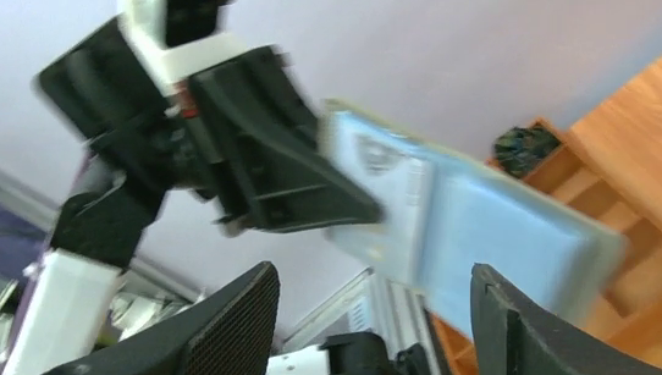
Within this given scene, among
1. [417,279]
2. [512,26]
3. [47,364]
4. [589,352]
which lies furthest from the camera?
[512,26]

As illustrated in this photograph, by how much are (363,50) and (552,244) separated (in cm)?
52.3

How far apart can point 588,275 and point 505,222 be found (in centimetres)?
4.0

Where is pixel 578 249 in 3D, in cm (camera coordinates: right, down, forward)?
(9.7, 2.4, 19.5)

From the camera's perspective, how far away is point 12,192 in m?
0.740

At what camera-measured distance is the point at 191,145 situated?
0.321 meters

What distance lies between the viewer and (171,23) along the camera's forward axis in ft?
0.978

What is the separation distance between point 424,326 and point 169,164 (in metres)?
0.438

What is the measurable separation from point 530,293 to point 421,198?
0.066 metres

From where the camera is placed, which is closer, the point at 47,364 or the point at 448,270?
the point at 448,270

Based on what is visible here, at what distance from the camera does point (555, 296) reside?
0.678ft

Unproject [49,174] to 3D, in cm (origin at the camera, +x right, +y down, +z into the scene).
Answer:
(-37.2, -1.7, 75.1)

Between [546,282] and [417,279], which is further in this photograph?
[417,279]

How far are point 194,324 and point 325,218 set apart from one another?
0.204m

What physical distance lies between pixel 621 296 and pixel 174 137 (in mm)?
436

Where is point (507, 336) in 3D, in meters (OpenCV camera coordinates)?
(0.033, 0.028, 0.094)

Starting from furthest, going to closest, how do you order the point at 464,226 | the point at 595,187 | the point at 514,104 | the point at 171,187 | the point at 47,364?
1. the point at 514,104
2. the point at 595,187
3. the point at 47,364
4. the point at 171,187
5. the point at 464,226

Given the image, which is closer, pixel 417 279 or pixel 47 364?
pixel 417 279

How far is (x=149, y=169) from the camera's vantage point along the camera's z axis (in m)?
0.382

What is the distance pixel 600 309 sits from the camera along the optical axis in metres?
0.500

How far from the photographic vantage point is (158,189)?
0.398 metres

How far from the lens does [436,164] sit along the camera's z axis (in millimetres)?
235

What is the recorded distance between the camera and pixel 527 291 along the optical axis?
0.712 ft
